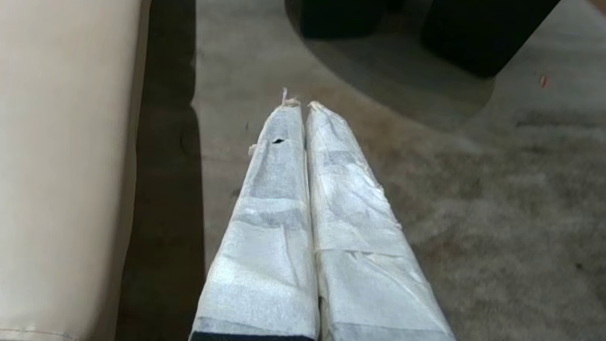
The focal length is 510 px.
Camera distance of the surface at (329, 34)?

It's 1.420 m away.

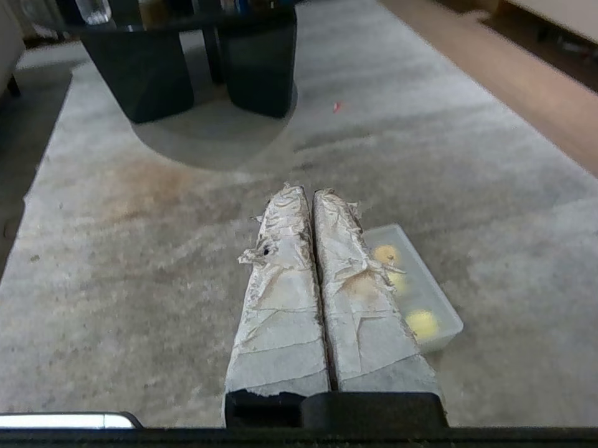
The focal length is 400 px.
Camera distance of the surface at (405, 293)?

It's 0.794 m away.

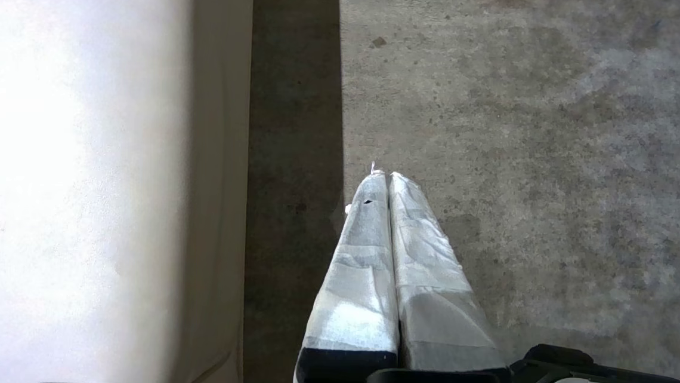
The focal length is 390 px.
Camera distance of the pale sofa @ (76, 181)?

It's 0.205 m away.

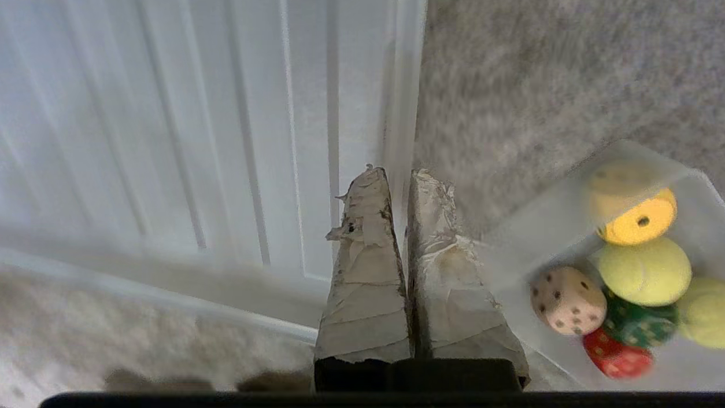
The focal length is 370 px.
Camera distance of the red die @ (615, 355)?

It's 0.380 m away.

